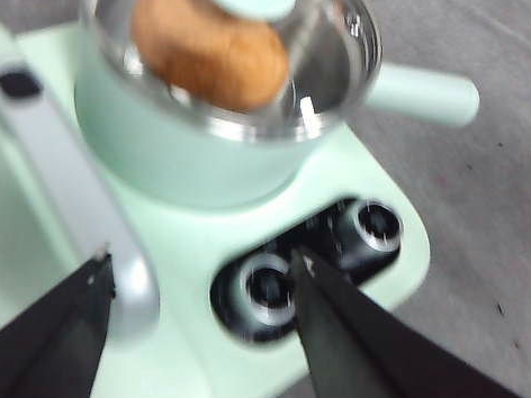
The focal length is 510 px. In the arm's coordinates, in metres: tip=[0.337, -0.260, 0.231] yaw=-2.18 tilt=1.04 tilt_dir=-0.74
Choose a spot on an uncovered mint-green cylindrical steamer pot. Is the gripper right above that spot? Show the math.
Uncovered mint-green cylindrical steamer pot: pixel (192, 153)
Going straight down, the gripper lands at: (145, 383)
Error right in the picture: about 0.011 m
Error up in the picture: about 0.093 m
Picture right, in the arm's axes = (cos(yaw), sin(yaw)) = (cos(-2.18), sin(-2.18)) = (-0.572, -0.820)
Picture up, in the arm's axes = (-sin(yaw), cos(yaw)) = (0.820, -0.572)
Move = error right * picture right + error up * picture up = 0.011 * (-0.572, -0.820) + 0.093 * (0.820, -0.572) = (0.070, -0.062) m
Goal = tip + move = (0.337, -0.260) + (0.070, -0.062) = (0.407, -0.322) m
Length of the move = sqrt(0.070^2 + (-0.062)^2) = 0.094 m
Lined up (within 0.02 m)? 0.094 >= 0.02, so no
